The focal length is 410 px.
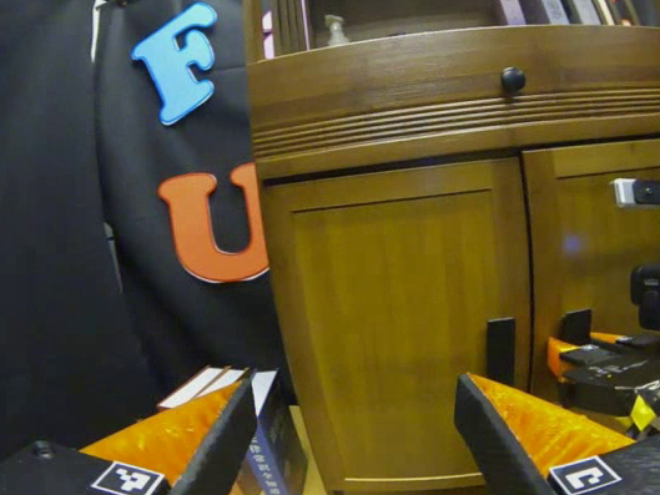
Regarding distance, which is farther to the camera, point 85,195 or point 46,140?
point 85,195

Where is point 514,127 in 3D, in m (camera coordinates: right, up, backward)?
(0.175, 0.127, -0.333)

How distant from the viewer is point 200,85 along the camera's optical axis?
0.84 m

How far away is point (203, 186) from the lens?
2.871 ft

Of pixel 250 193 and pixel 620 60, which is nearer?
pixel 620 60

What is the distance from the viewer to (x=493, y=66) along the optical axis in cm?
32.7

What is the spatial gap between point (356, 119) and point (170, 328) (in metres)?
0.83

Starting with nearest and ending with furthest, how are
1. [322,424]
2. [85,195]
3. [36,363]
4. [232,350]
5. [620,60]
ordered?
1. [620,60]
2. [322,424]
3. [36,363]
4. [85,195]
5. [232,350]

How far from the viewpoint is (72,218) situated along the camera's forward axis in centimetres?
77.5

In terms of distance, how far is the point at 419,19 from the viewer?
2.119 ft

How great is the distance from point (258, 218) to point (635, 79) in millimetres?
761

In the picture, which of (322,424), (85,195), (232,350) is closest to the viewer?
(322,424)

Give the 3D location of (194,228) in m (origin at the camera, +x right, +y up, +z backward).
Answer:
(-0.319, 0.044, -0.895)

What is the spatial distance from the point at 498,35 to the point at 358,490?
667 mm

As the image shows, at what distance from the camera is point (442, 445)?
42.6 cm

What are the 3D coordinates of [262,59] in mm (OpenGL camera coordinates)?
(-79, 236, -396)

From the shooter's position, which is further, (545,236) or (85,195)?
(85,195)

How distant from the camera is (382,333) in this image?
406 millimetres

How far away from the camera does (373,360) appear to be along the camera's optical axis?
1.362 ft

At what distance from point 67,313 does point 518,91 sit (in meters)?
0.93

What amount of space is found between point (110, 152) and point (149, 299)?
0.43 m

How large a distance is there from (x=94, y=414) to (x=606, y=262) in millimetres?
1013

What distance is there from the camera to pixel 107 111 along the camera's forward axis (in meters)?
0.85
